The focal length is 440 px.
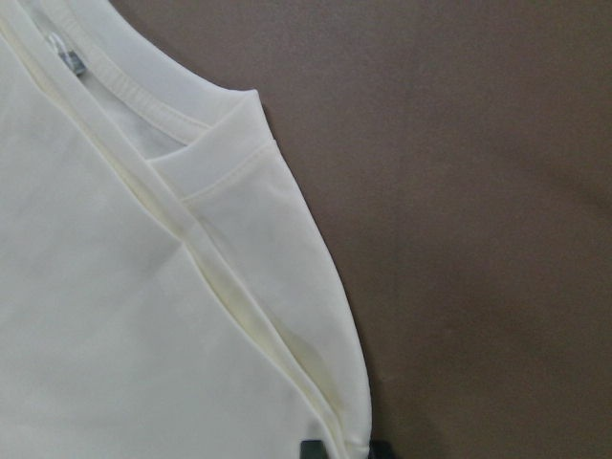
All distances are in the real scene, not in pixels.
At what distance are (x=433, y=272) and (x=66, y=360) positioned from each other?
164 millimetres

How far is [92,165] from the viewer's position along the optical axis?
7.90 inches

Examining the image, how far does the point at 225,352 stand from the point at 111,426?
0.208 feet

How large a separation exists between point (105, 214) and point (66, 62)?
77 millimetres

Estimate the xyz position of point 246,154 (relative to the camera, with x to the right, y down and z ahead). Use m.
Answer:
(-0.025, -0.030, 0.179)

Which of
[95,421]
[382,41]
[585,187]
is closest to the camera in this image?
[585,187]

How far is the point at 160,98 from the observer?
19.3 cm

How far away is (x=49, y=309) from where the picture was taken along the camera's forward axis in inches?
7.94

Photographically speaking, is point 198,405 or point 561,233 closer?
point 561,233

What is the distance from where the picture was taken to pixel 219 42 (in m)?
0.19

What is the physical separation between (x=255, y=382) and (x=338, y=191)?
0.263 feet

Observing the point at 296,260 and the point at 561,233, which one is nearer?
the point at 561,233

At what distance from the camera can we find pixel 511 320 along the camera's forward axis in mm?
149

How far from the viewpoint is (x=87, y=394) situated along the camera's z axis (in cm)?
19.3

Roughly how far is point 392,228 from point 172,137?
0.10m

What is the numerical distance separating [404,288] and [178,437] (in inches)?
4.32

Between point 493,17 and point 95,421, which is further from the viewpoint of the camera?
point 95,421

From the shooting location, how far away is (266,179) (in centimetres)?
17.6

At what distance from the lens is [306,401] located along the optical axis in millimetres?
163

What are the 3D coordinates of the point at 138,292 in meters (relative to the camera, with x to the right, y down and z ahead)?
(-0.072, 0.027, 0.189)

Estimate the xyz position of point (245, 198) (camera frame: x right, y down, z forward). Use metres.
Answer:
(-0.025, -0.012, 0.178)

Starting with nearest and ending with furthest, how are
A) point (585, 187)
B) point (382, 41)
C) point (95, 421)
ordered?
point (585, 187), point (382, 41), point (95, 421)

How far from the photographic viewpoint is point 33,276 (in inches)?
8.07
